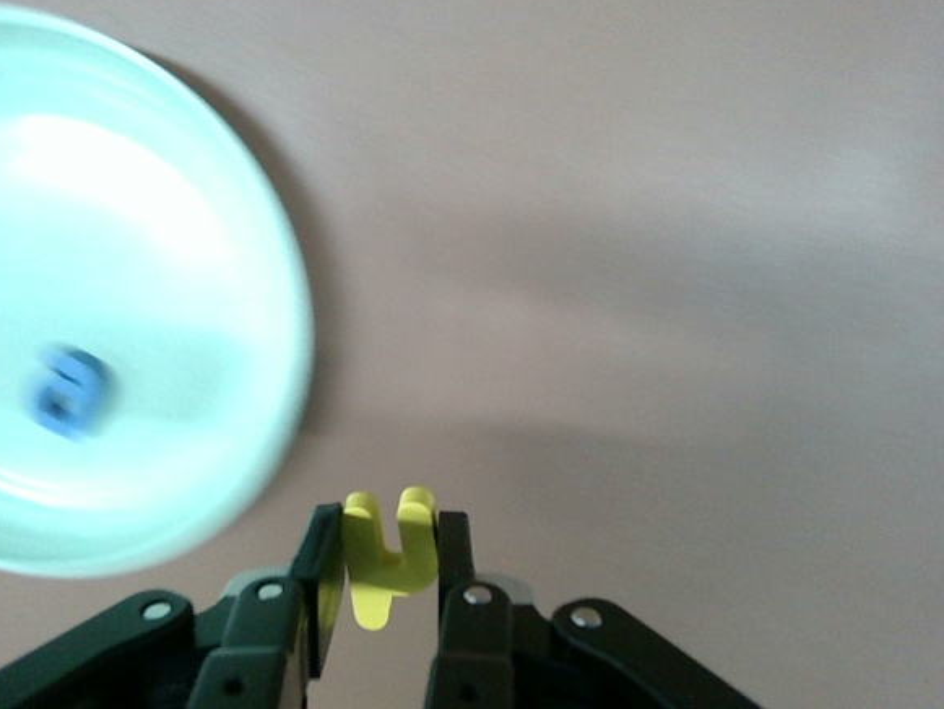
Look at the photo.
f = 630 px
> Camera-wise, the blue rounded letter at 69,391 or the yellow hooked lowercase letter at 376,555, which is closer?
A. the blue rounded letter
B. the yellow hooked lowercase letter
B. the yellow hooked lowercase letter
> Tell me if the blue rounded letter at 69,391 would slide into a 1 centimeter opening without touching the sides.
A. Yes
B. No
B. No
